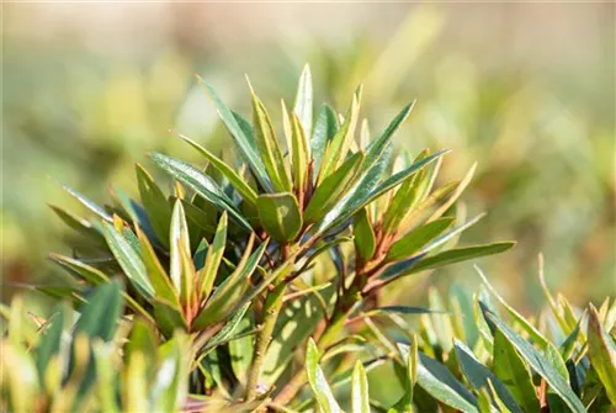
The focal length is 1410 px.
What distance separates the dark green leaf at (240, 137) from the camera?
Approximately 20.9 in.
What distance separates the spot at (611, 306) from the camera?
Approximately 22.2 in.
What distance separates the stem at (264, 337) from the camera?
Approximately 20.7 in.
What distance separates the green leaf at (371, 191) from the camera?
Approximately 20.3 in.
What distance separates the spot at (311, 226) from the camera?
Approximately 20.7 in.
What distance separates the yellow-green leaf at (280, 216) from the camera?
Approximately 20.0 in.
